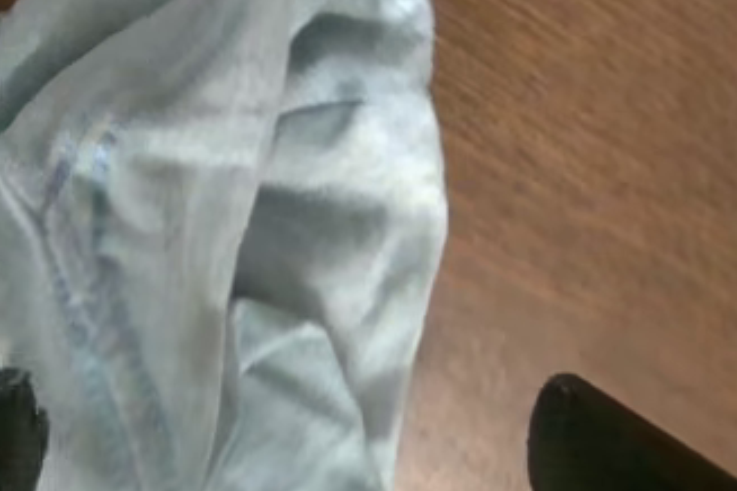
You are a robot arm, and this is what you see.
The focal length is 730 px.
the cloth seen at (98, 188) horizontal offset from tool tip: 0.032 meters to the left.
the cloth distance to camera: 0.124 meters.
